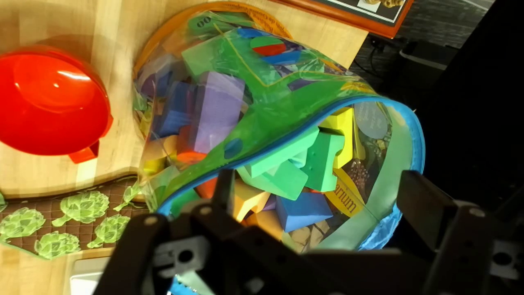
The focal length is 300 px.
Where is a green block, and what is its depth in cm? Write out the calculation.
Pixel: (328, 144)
Edge pixels: (316, 189), (326, 133)
Apparent span = √((326 − 316)² + (189 − 133)²) = 57 px
Real span ≈ 7.8 cm
Depth = focal length × real span ÷ apparent span = 300 × 7.8 ÷ 57 = 41.1 cm
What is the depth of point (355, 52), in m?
0.559
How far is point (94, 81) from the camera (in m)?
0.370
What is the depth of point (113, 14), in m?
0.396
